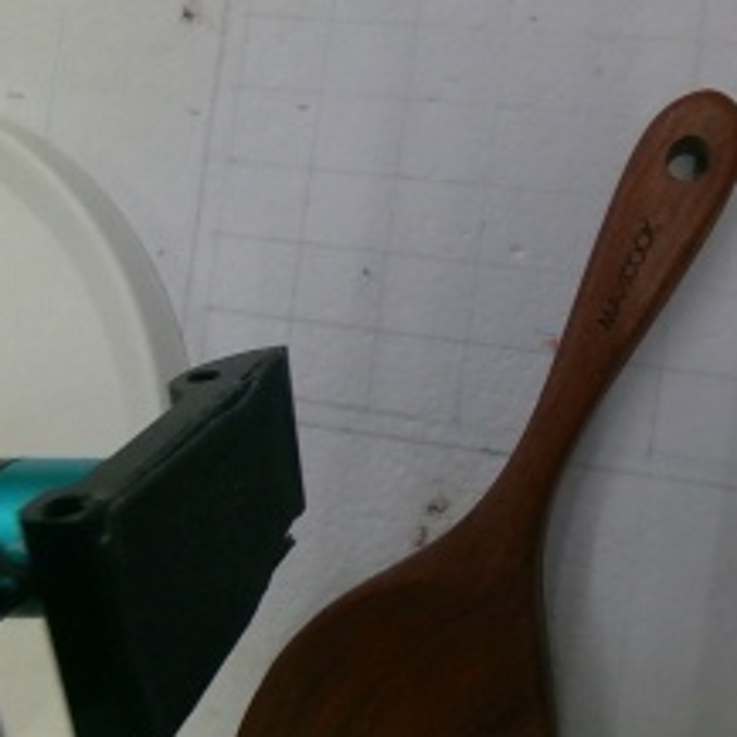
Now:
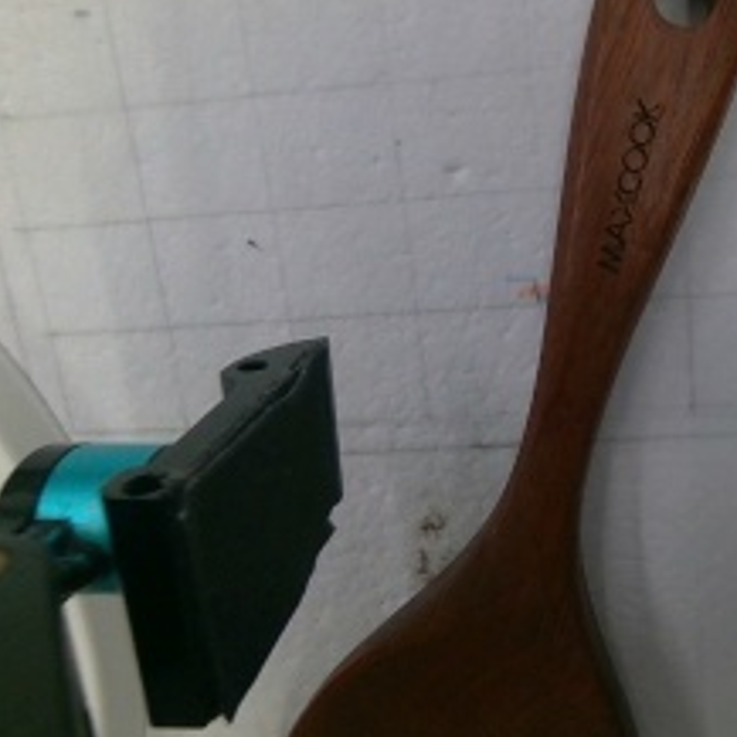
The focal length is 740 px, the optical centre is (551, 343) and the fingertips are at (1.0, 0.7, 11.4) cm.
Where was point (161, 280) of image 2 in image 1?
[296, 285]
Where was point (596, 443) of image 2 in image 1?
[569, 463]
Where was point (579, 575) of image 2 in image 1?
[536, 561]
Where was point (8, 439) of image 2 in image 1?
[159, 371]
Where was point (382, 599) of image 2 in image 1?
[383, 560]
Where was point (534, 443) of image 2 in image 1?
[526, 445]
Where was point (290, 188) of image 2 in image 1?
[402, 240]
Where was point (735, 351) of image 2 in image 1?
[689, 415]
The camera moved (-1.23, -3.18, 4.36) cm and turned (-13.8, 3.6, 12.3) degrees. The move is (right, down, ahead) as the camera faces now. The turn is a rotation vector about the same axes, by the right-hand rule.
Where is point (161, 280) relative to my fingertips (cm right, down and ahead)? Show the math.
Match in image 1: (296, 285)
Lens distortion: small
Without the rotation = (296, 285) rotated by (13.8, -3.6, -12.3) degrees = (204, 162)
Disparity in y = 162 - 280 = -118 px
Pixels from centre = 162 - 343 = -181 px
Depth = (focal length * move down - pixels from centre * move ahead) / disparity = (740 * (-3.18) - (-181) * 4.36) / (-118) = (-2353.2 - (-789.16)) / (-118) = -1564.04 / (-118) = 13.3 cm
Right of the camera = (x - centre x) * depth / focal length = (161 - 551) * 13.3 / 740 = -7.0 cm
Down from the camera = (y - centre y) * depth / focal length = (280 - 343) * 13.3 / 740 = -1.1 cm
Offset = (right, down, depth) - fingertips = (-7.0, -1.1, 13.3) - (1.0, 0.7, 11.4) = (-8.0, -1.8, 1.9) cm
Is that point where the fingertips would close? no
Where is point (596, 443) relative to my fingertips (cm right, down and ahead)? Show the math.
Match in image 1: (569, 463)
Lens distortion: small
Without the rotation = (569, 463) rotated by (13.8, -3.6, -12.3) degrees = (529, 283)
Disparity in y = 283 - 443 = -160 px
Pixels from centre = 283 - 343 = -60 px
Depth = (focal length * move down - pixels from centre * move ahead) / disparity = (740 * (-3.18) - (-60) * 4.36) / (-160) = (-2353.2 - (-261.6)) / (-160) = -2091.6 / (-160) = 13.1 cm
Right of the camera = (x - centre x) * depth / focal length = (596 - 551) * 13.1 / 740 = 0.8 cm
Down from the camera = (y - centre y) * depth / focal length = (443 - 343) * 13.1 / 740 = 1.8 cm
Offset = (right, down, depth) - fingertips = (0.8, 1.8, 13.1) - (1.0, 0.7, 11.4) = (-0.2, 1.1, 1.7) cm
Is that point where the fingertips would close? maybe
